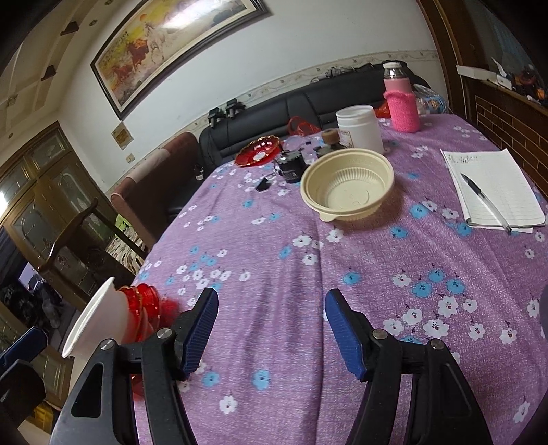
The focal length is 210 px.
Question: Depth of pixel [401, 260] from the viewer? Roughly is fine.
Answer: 8 inches

Question: Say the depth of pixel [163, 267]. Roughly is fine.
Answer: 17 inches

Question: Is pixel [419, 291] out past 13 inches from the camera?
Answer: no

Question: Who is nearer to the camera, pixel [228, 220] or pixel [429, 355]?
Answer: pixel [429, 355]

